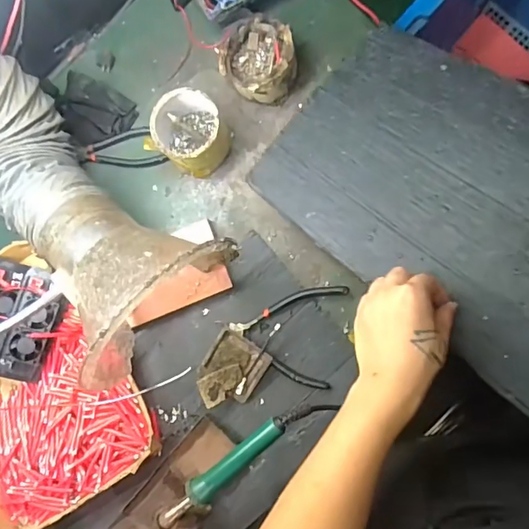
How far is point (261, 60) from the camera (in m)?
0.556
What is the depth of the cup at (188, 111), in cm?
58.6
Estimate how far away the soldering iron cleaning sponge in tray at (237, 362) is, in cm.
58.4
